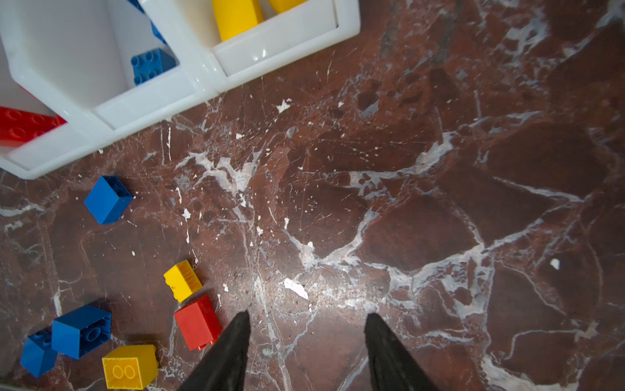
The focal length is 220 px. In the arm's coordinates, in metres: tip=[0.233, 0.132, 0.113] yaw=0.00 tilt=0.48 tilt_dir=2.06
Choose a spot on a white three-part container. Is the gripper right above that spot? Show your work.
White three-part container: at (70, 42)
Spot straight below the gripper: (331, 250)
Gap right in the image: about -0.219 m
Gap up in the image: about 0.170 m
Image right, in the arm's axes = (cos(yaw), sin(yaw)) = (cos(0.00), sin(0.00)) = (1.000, 0.000)
Image up, in the arm's axes = (-sin(yaw), cos(yaw)) = (0.000, 1.000)
Move = gap right * image right + gap up * image up = -0.219 * (1.000, 0.000) + 0.170 * (0.000, 1.000) = (-0.219, 0.170) m
Goal = tip + move = (0.233, 0.132) + (-0.219, 0.170) = (0.014, 0.302) m
Length of the move = sqrt((-0.219)^2 + 0.170^2) = 0.277 m
Lined up (within 0.02 m)? 0.277 >= 0.02, so no
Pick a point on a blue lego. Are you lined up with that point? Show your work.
Blue lego: at (107, 201)
Spot straight below the gripper: (331, 250)
Gap right in the image: about -0.233 m
Gap up in the image: about 0.039 m
Image right, in the arm's axes = (cos(yaw), sin(yaw)) = (cos(0.00), sin(0.00)) = (1.000, 0.000)
Image up, in the arm's axes = (-sin(yaw), cos(yaw)) = (0.000, 1.000)
Move = gap right * image right + gap up * image up = -0.233 * (1.000, 0.000) + 0.039 * (0.000, 1.000) = (-0.233, 0.039) m
Goal = tip + move = (0.233, 0.132) + (-0.233, 0.039) = (0.000, 0.171) m
Length of the move = sqrt((-0.233)^2 + 0.039^2) = 0.236 m
Lined up (within 0.02 m)? 0.236 >= 0.02, so no
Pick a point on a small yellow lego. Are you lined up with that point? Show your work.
Small yellow lego: at (131, 365)
Spot straight below the gripper: (331, 250)
Gap right in the image: about -0.205 m
Gap up in the image: about -0.121 m
Image right, in the arm's axes = (cos(yaw), sin(yaw)) = (cos(0.00), sin(0.00)) = (1.000, 0.000)
Image up, in the arm's axes = (-sin(yaw), cos(yaw)) = (0.000, 1.000)
Move = gap right * image right + gap up * image up = -0.205 * (1.000, 0.000) + (-0.121) * (0.000, 1.000) = (-0.205, -0.121) m
Goal = tip + move = (0.233, 0.132) + (-0.205, -0.121) = (0.028, 0.011) m
Length of the move = sqrt((-0.205)^2 + (-0.121)^2) = 0.238 m
Lined up (within 0.02 m)? 0.238 >= 0.02, so no
